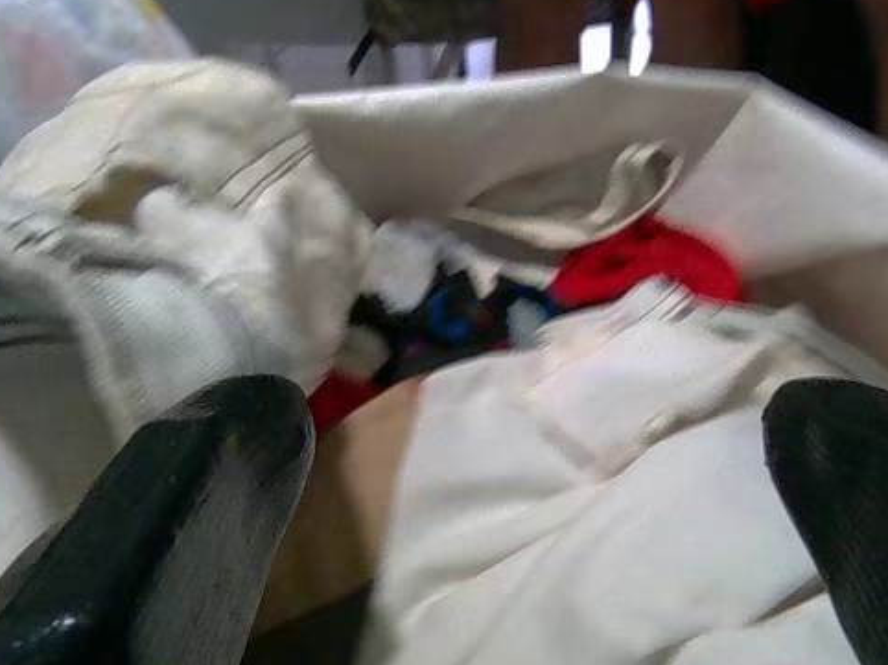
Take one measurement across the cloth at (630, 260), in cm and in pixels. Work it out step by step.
Actual span ≈ 8.3 cm
Edge pixels: (562, 262), (724, 258)
Span in pixels = √((724 - 562)² + (262 - 258)²) = 162 px
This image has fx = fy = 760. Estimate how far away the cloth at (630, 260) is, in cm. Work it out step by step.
Depth = focal length · actual span / span in pixels = 760 · 8.3 / 162 = 38.9 cm
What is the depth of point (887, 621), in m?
0.08
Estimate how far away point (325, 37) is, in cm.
93.4
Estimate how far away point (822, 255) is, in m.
0.36
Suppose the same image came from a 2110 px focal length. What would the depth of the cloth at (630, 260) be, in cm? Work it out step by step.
Depth = focal length · actual span / span in pixels = 2110 · 8.3 / 162 = 108.1 cm
